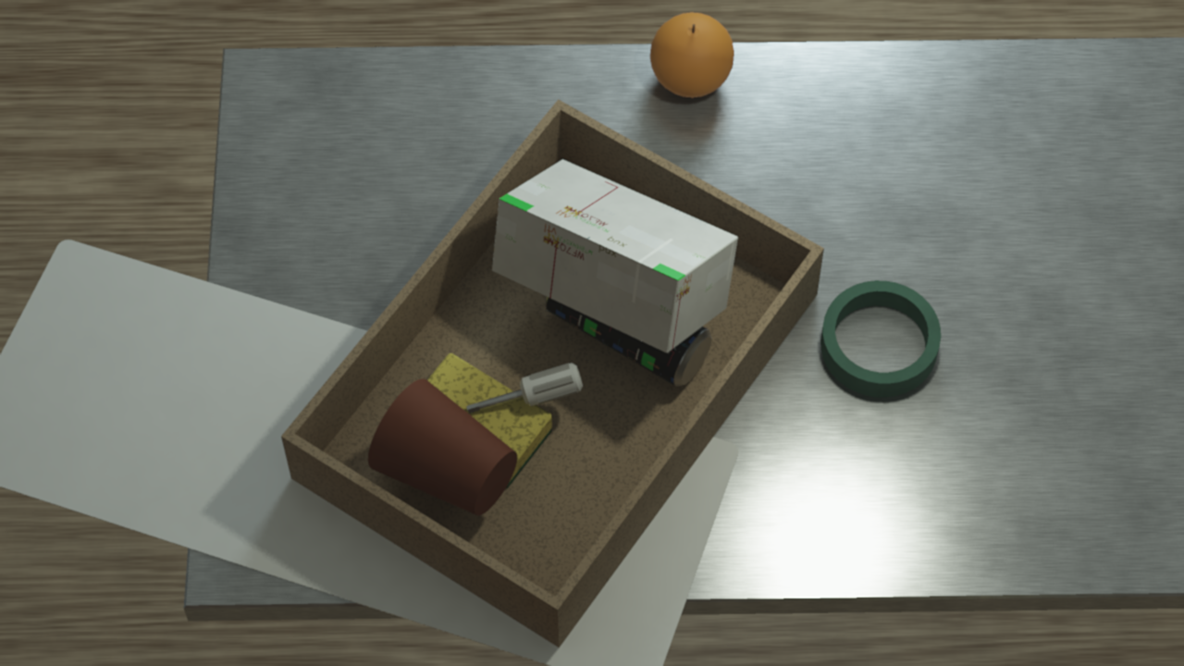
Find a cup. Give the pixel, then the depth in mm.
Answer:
[441, 450], 1958 mm

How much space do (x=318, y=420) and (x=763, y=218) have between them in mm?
395

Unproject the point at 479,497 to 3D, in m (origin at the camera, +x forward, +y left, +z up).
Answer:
(1.960, 0.086, -0.125)

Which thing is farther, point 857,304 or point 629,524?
point 857,304

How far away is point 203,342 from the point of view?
211.5 centimetres

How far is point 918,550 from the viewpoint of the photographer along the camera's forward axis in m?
2.023

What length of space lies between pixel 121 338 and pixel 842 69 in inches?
26.14

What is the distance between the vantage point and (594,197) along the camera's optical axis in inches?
80.42

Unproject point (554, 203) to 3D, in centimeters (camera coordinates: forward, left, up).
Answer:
(202.8, 3.0, 10.2)

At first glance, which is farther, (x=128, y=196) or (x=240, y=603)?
(x=128, y=196)

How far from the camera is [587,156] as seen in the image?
2171mm

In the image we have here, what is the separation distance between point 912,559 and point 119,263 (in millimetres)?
703

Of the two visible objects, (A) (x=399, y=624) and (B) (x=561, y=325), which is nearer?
(B) (x=561, y=325)

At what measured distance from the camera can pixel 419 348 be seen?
2.108 m

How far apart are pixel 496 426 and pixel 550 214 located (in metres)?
0.176

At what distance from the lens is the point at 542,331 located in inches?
83.29

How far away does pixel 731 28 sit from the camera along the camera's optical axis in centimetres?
331.3

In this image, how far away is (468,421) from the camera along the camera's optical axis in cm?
197.7
